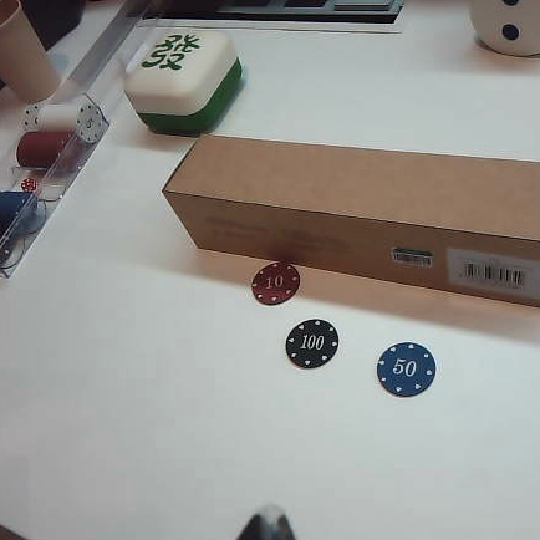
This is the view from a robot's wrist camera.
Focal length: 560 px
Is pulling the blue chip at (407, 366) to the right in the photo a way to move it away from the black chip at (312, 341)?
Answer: yes
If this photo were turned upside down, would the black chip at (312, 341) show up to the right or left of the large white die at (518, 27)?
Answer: right
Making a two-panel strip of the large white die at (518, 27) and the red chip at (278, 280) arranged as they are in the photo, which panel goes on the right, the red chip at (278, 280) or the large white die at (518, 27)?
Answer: the large white die
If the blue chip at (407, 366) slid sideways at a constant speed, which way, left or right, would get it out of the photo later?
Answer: left
